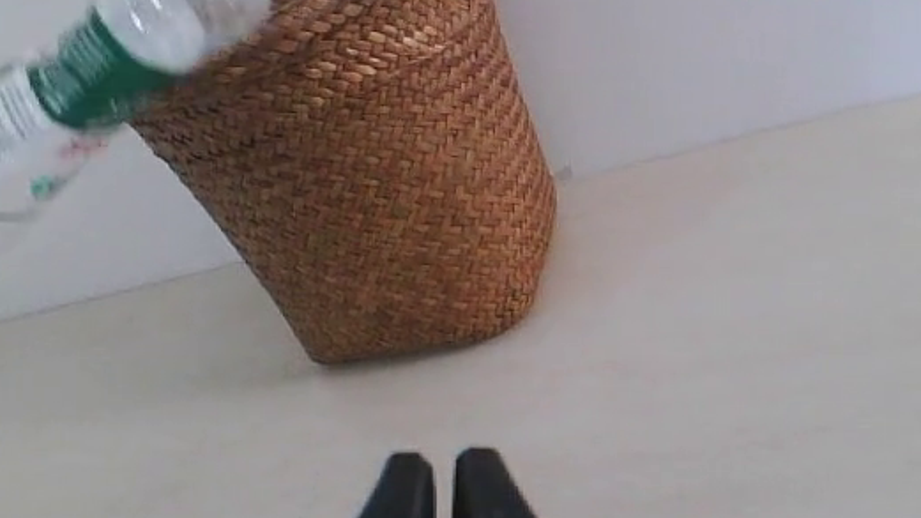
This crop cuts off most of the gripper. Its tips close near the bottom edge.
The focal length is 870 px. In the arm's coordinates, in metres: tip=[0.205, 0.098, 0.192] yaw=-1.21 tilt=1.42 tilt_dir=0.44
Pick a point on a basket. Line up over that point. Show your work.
Basket: pixel (359, 149)
Spot straight below the gripper: below the picture
Offset right in the picture ~ -0.072 m
Offset up in the picture ~ 0.341 m
Picture right, in the arm's axes = (cos(yaw), sin(yaw)) = (cos(-1.21), sin(-1.21)) = (0.353, -0.936)
Picture up, in the arm's axes = (-sin(yaw), cos(yaw)) = (0.936, 0.353)
Move = offset right * picture right + offset up * picture up = -0.072 * (0.353, -0.936) + 0.341 * (0.936, 0.353) = (0.294, 0.188) m
Target = tip + move = (0.205, 0.098) + (0.294, 0.188) = (0.499, 0.286) m
Distance to move = sqrt(0.294**2 + 0.188**2) = 0.349 m
Lined up before the move (within 0.02 m)? 0.349 >= 0.02, so no
